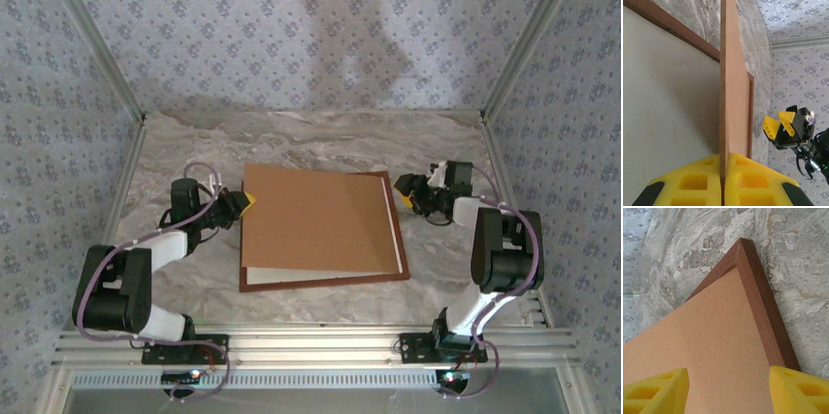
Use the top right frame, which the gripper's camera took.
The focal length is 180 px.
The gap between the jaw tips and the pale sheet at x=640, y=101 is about five inches.
